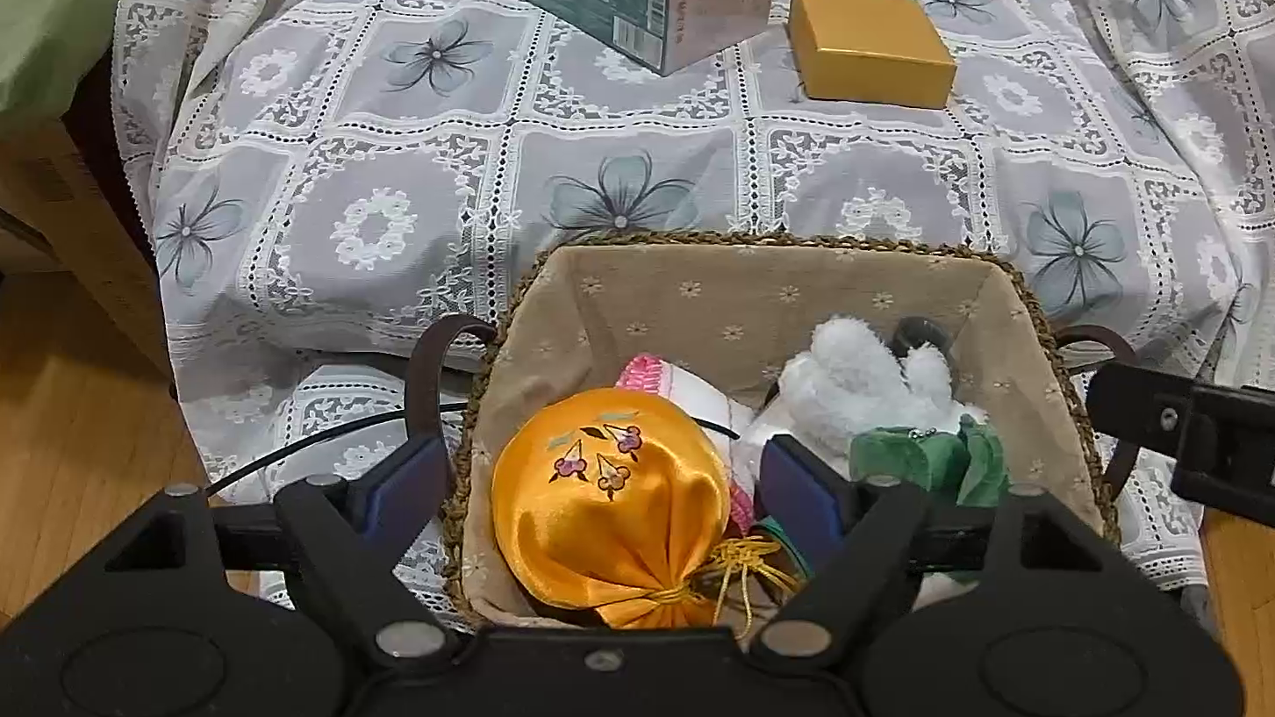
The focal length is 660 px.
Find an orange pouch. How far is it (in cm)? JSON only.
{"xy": [610, 504], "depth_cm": 19.8}
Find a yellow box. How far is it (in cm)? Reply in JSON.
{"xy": [869, 47], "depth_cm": 33.1}
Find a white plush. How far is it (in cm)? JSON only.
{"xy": [855, 381], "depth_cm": 24.9}
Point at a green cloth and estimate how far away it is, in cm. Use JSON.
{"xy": [926, 460], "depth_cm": 20.3}
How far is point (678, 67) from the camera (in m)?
0.370
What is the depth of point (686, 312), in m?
0.312
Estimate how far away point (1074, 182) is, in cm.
30.5
